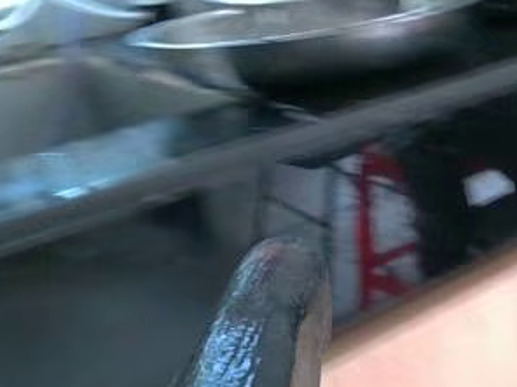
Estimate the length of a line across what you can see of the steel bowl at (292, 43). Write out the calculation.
True size ≈ 15.7 cm
Endpoints: (162, 60), (465, 22)
Size in pixels = √((465 - 162)² + (60 - 22)²) = 305 px
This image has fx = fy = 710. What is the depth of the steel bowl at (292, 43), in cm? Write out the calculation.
Distance from the camera = focal length × true size / size in pixels = 710 × 15.7 / 305 = 36.5 cm
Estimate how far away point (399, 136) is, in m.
0.325
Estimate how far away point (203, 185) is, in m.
0.277
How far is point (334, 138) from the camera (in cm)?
30.6
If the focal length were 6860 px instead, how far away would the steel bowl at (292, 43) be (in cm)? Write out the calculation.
Distance from the camera = focal length × true size / size in pixels = 6860 × 15.7 / 305 = 353.1 cm
